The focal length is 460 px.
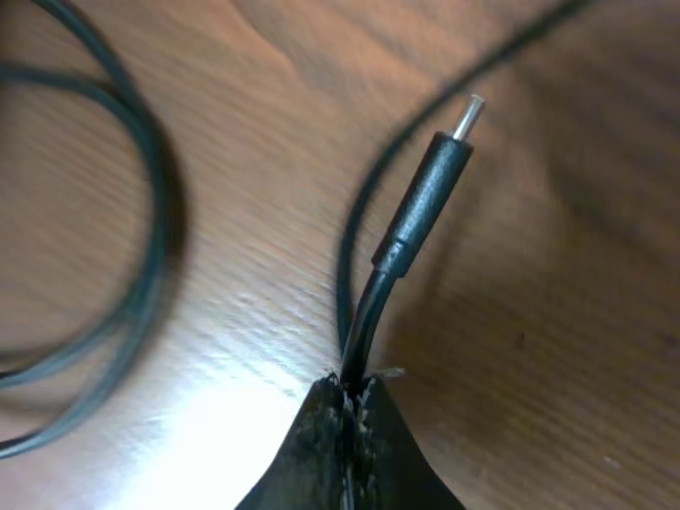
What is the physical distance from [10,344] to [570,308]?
164mm

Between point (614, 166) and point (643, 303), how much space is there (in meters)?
0.038

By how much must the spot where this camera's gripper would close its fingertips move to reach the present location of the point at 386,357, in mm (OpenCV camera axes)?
(13, -6, 32)

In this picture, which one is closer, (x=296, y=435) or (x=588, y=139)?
(x=296, y=435)

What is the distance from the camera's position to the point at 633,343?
12.1 cm

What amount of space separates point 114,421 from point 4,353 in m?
0.041

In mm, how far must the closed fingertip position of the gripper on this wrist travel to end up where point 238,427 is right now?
47

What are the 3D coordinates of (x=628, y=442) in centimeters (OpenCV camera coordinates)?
(7.5, 4.9, 11.9)

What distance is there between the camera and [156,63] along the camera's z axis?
0.467 feet

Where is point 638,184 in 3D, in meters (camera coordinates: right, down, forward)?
(0.082, -0.019, 0.125)

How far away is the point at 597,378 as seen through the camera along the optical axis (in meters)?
0.121

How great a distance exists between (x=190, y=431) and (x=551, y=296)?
108 millimetres

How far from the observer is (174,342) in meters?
0.134

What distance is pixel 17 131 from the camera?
14.5 cm

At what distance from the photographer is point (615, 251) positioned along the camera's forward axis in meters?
0.124

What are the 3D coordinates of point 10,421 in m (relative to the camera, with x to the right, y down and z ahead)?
(-0.099, 0.050, 0.136)

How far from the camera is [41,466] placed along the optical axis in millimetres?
134

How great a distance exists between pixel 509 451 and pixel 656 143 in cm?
9.3

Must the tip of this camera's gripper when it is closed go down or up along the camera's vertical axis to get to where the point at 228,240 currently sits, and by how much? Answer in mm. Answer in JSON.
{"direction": "up", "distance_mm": 39}

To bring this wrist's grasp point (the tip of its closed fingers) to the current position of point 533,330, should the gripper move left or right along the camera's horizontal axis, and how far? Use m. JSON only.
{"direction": "right", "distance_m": 0.053}

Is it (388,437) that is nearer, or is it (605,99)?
(388,437)

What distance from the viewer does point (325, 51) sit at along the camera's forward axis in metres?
0.137

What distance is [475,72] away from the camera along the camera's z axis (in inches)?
5.21

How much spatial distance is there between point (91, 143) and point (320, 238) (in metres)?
0.079

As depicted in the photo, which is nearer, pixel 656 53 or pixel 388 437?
pixel 388 437
